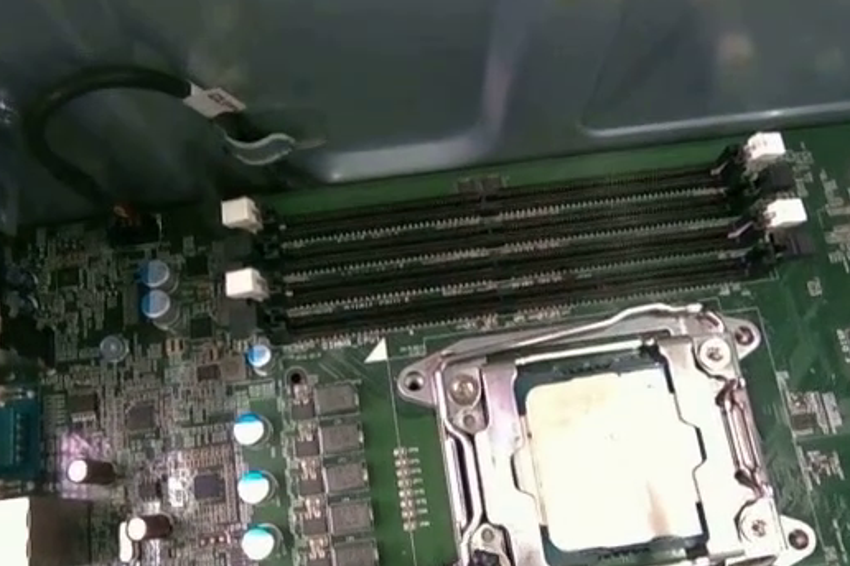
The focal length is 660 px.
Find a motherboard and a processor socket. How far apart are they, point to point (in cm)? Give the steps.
Motherboard: at (638, 380), depth ≈ 17.5 cm
Processor socket: at (605, 468), depth ≈ 16.9 cm
Gap in the image plane ≈ 2.5 cm
Depth gap = 17.5 − 16.9 = 0.6 cm
Total distance = √(gap in the image plane² + depth gap²) = √(2.5² + 0.6²) = 2.6 cm
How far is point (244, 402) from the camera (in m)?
0.18
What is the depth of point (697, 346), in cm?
18.1
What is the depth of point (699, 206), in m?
0.19
